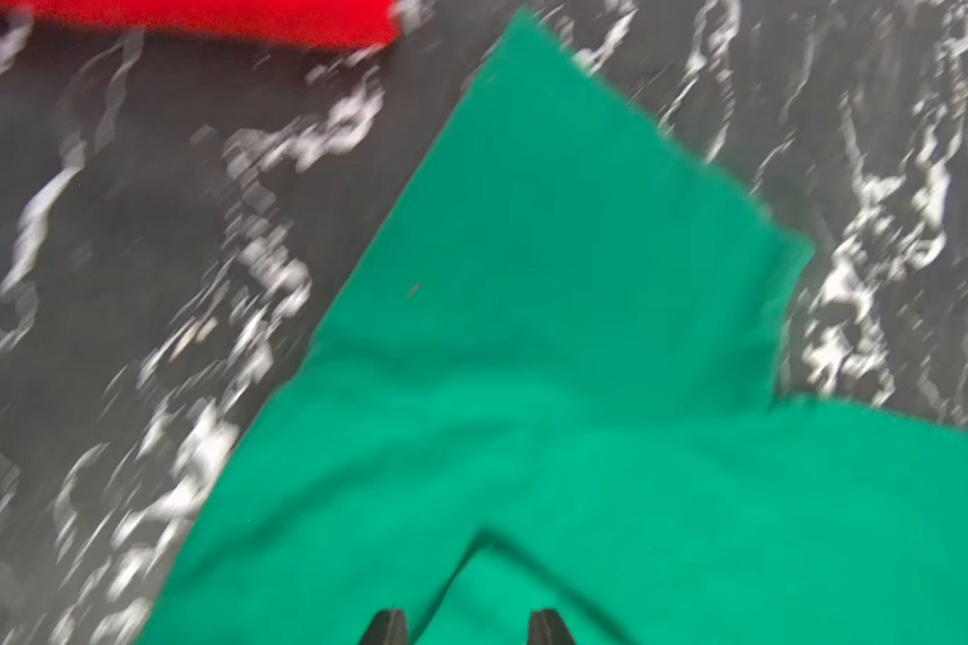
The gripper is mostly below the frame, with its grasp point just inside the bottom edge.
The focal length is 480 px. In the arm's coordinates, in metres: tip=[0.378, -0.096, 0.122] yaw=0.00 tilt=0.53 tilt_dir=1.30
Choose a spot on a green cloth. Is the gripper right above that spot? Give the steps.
Green cloth: at (900, 586)
Spot straight below the gripper: (435, 503)
Offset right in the image ≈ 0.224 m
Offset up in the image ≈ -0.046 m
Image right, in the arm's axes = (cos(yaw), sin(yaw)) = (cos(0.00), sin(0.00)) = (1.000, 0.000)
Image up, in the arm's axes = (-sin(yaw), cos(yaw)) = (0.000, 1.000)
Move = offset right * image right + offset up * image up = 0.224 * (1.000, 0.000) + (-0.046) * (0.000, 1.000) = (0.224, -0.046) m
New position = tip + move = (0.378, -0.096) + (0.224, -0.046) = (0.602, -0.142) m
Distance to move = sqrt(0.224^2 + (-0.046)^2) = 0.229 m
Lined up (within 0.02 m)? 0.229 >= 0.02, so no
